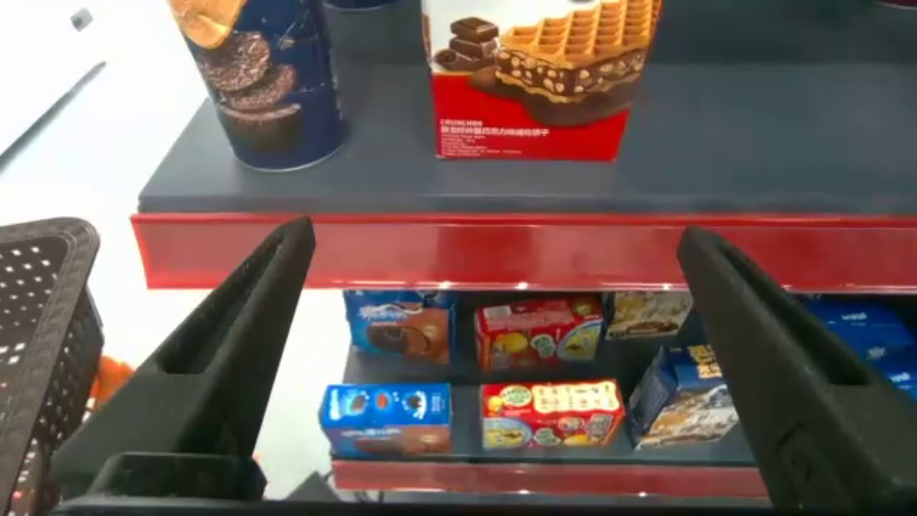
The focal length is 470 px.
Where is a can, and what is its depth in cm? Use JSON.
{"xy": [260, 43], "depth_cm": 20.8}
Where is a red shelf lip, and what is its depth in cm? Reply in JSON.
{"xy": [502, 251], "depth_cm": 24.3}
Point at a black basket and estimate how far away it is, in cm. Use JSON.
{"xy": [55, 379], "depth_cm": 25.2}
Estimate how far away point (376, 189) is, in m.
0.25
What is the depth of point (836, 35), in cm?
34.8
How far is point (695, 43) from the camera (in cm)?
33.6
